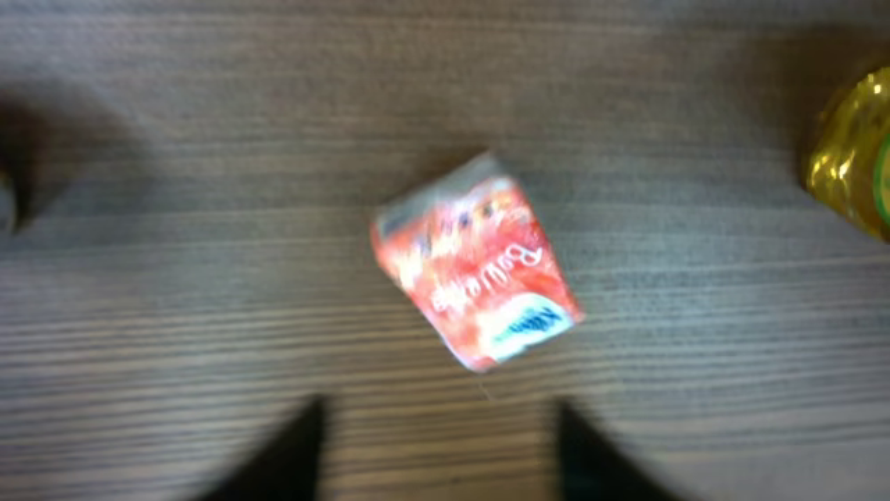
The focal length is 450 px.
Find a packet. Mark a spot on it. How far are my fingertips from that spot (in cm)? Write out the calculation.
Where the fingertips would meet: pixel (439, 415), depth: about 9.5 cm
Packet: pixel (473, 283), depth: about 16.0 cm
Forward = object depth - fingertip depth = 16.0 - 9.5 = 6.5 cm
Right of the fingertips: about 1.2 cm
Down from the fingertips: about -2.3 cm
Distance = sqrt(forward^2 + right^2 + down^2) = sqrt(6.5^2 + 1.2^2 + (-2.3)^2) = 7.0 cm
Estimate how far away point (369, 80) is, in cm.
15.0
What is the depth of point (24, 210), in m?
0.160
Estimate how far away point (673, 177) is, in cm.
18.0
